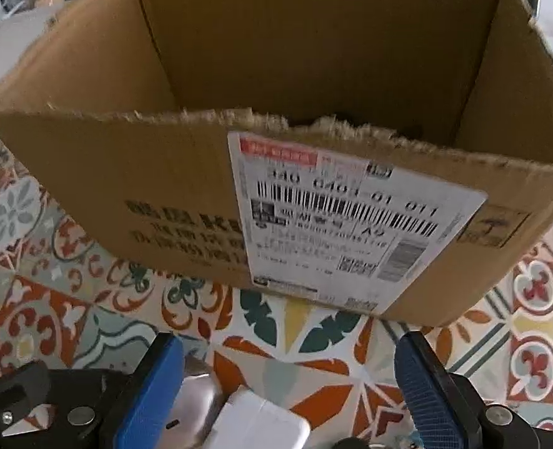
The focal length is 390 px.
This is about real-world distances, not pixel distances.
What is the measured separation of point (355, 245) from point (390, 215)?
0.090 feet

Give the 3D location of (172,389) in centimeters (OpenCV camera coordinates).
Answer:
(-3.2, 5.0, 10.7)

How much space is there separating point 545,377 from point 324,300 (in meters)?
0.154

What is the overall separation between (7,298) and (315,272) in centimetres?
25.6

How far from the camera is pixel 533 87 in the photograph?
0.396ft

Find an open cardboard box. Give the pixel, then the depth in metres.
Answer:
(183, 158), 0.122 metres

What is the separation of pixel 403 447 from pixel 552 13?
5.021 feet

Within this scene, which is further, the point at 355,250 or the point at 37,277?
the point at 37,277

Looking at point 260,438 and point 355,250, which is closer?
point 355,250

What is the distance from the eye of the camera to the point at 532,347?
19.7 centimetres

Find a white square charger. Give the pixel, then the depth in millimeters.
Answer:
[255, 437], 169 millimeters

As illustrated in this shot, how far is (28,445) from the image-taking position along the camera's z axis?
0.066 meters

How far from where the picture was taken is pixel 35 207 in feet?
0.991

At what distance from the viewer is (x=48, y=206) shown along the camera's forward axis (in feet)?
0.987

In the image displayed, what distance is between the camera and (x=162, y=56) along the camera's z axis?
269 mm

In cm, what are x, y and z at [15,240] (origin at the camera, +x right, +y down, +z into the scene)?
(-23.3, 1.2, 28.7)

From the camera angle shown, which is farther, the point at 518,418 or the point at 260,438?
the point at 260,438

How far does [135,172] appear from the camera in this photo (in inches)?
5.47

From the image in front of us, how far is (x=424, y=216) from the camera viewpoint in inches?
4.52
